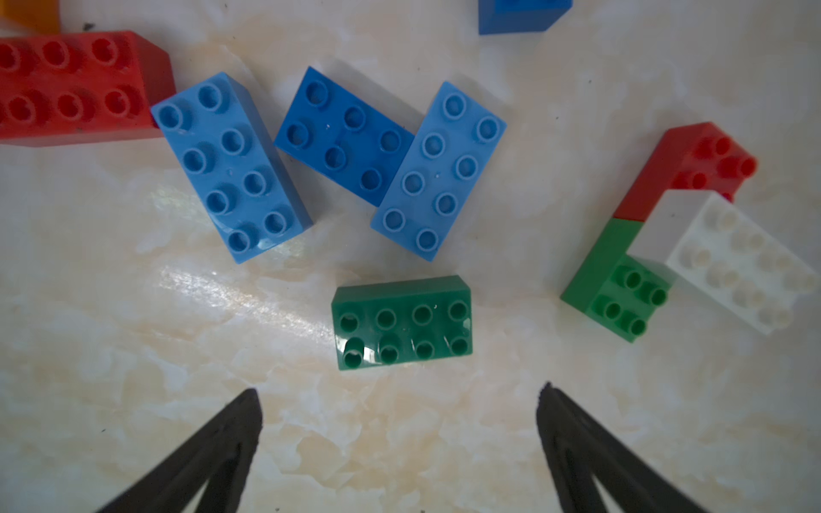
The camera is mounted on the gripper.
> Suppose a tracker confused the two and placed the white lego brick at pixel column 699, row 243 at the green lego brick at pixel column 400, row 321's location. In the image, is its error toward the left or right?
left
> If the image is read out row by row starting from the top, is the green lego brick at pixel column 400, row 321 reached before the white lego brick at pixel column 699, row 243?
no
> Trimming the image upward from its lower edge, which of the white lego brick at pixel column 699, row 243 or the green lego brick at pixel column 400, row 321 is the first to be trimmed off?
the green lego brick
> If a box is put right beside the white lego brick at pixel column 699, row 243 on its left-hand side in the picture, is it horizontally closer to the green lego brick at pixel column 400, row 321 than the white lego brick at pixel column 699, row 243 is?
yes
